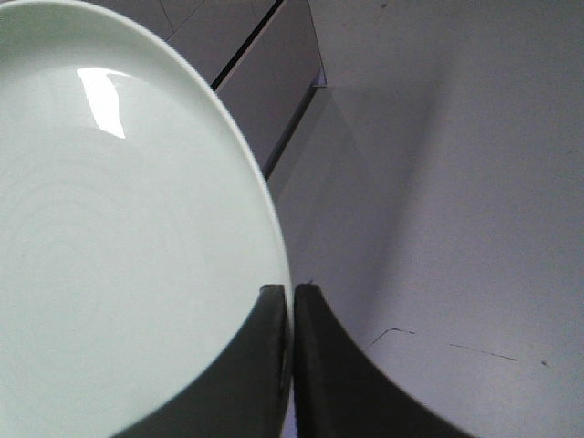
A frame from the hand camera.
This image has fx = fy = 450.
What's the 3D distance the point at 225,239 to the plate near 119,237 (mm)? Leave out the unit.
44
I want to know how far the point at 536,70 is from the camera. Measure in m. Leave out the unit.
1.626
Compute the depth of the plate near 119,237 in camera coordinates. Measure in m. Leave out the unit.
0.179
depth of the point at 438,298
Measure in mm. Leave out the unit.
1124
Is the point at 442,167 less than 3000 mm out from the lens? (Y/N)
Y
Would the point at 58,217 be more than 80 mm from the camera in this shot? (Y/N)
Y
